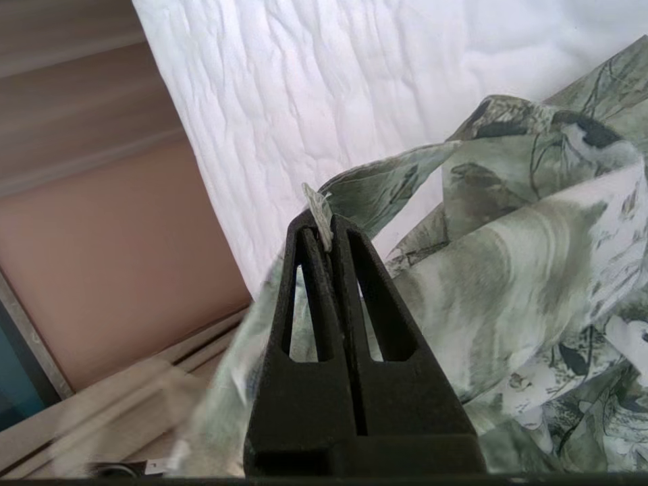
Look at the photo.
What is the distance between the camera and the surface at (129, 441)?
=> The depth is 128.7 cm.
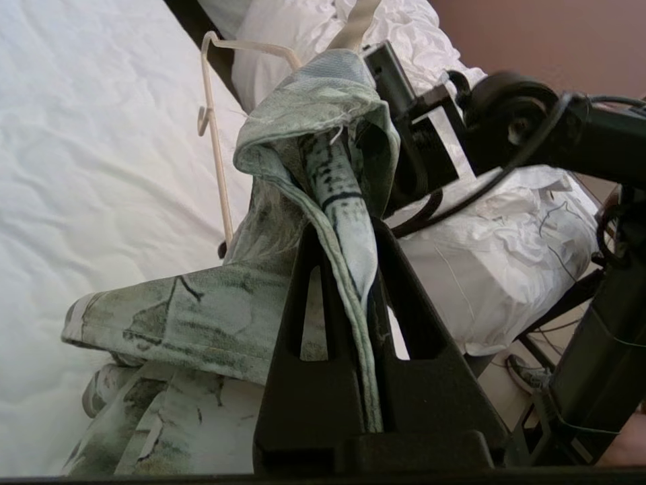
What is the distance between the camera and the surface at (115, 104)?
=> The depth is 66.8 cm.
